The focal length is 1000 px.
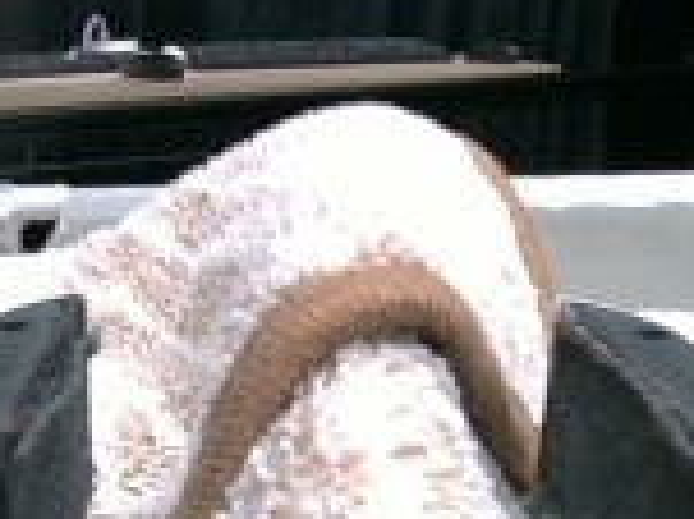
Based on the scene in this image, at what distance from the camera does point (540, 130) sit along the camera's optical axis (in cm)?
240.3

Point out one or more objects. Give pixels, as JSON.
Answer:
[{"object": "towel", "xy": [328, 461]}]

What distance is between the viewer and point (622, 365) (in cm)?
9.2

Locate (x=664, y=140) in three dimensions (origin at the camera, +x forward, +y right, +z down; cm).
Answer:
(158.9, 47.0, -17.7)

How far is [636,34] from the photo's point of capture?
150.3 centimetres

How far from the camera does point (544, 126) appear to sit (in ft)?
7.90

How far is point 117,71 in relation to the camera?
1.39 metres

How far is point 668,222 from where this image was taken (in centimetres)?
31.9

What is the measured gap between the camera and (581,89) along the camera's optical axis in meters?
1.44

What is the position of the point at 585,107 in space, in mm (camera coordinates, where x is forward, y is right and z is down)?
(1585, 354, -227)

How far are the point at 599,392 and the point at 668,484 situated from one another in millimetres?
14

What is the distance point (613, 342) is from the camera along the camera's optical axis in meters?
0.10

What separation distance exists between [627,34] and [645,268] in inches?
50.79
